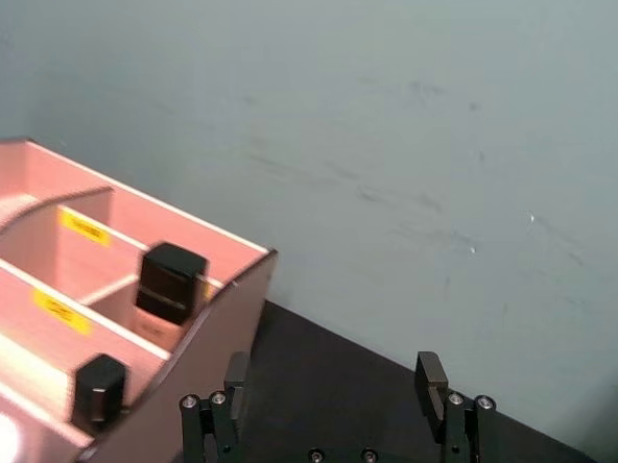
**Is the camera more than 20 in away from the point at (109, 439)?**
nope

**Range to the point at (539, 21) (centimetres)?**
roughly 34.2 cm

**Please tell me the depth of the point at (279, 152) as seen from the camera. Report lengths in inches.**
roughly 18.3 in

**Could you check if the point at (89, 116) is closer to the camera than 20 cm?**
nope

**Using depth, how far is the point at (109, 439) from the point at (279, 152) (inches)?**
roughly 13.1 in

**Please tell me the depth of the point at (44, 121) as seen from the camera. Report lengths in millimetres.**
roughly 580 mm

